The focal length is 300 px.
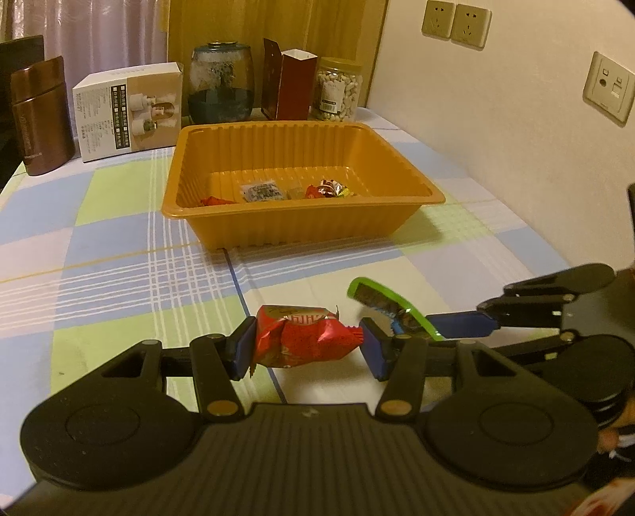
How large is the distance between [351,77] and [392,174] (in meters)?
0.317

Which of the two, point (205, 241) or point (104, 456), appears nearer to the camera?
point (104, 456)

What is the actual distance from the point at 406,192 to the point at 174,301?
26.9 cm

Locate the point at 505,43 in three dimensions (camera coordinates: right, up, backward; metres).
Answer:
(0.340, 0.360, -0.334)

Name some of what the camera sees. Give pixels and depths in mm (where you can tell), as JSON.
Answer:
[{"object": "white box", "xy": [127, 111], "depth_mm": 360}, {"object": "glass jar", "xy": [220, 87]}, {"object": "orange plastic tray", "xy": [294, 226], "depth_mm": 268}, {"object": "dark red carton", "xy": [292, 85], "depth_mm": 482}, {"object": "brown flask", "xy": [40, 115]}, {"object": "red snack packet", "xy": [298, 334], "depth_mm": 135}]

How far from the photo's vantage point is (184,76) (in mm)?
456

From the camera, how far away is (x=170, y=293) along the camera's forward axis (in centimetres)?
23.1

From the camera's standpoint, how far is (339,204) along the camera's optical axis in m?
0.244

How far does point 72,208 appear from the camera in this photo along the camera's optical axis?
0.950ft

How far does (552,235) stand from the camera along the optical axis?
367 mm

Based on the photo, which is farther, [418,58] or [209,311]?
[418,58]

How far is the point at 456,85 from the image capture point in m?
0.466

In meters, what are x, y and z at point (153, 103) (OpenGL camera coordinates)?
(-0.243, 0.229, -0.374)

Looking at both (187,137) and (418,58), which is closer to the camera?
(187,137)

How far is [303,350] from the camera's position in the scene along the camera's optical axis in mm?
135

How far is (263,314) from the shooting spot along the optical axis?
14.3 centimetres

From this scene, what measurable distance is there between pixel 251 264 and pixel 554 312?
9.63 inches

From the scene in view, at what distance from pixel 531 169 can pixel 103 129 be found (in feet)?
2.286
